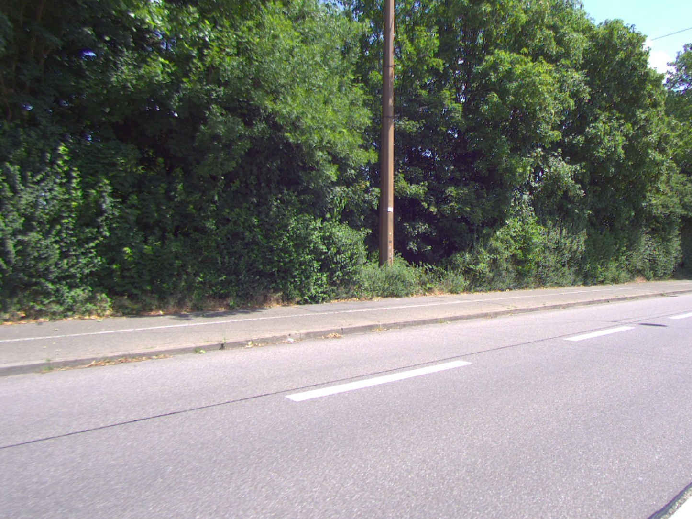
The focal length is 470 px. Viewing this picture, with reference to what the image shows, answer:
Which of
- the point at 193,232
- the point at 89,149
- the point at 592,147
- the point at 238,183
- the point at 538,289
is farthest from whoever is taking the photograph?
the point at 592,147

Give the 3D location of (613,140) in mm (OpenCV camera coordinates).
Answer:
(12816, -5453, 21964)

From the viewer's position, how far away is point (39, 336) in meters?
8.15

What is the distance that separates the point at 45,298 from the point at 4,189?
7.03 feet

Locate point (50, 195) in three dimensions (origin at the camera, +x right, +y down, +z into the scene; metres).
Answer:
(-5.97, -1.25, 9.98)

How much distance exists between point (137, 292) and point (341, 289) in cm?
554

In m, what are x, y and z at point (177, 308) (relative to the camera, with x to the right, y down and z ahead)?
(-3.91, 1.11, 11.36)

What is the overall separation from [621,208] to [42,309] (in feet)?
83.0

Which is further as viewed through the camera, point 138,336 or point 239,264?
point 239,264

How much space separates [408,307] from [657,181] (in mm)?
20920

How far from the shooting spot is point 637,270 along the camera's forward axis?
26.8 m

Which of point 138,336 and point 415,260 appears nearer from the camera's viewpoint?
point 138,336

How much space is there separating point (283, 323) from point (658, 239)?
27498 millimetres

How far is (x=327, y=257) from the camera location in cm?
1392

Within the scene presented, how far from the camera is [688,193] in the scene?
96.2 ft

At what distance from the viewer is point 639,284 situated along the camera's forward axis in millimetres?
23335

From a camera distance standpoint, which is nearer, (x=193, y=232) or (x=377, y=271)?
(x=193, y=232)

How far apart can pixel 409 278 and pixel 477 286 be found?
3476mm

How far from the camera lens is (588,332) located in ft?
31.3

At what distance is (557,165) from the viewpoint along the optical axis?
20.8 m

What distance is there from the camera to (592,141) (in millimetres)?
22271

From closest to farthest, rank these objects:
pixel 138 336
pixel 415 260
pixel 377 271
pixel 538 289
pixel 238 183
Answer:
1. pixel 138 336
2. pixel 238 183
3. pixel 377 271
4. pixel 538 289
5. pixel 415 260

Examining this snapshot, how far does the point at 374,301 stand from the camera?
13.9 m
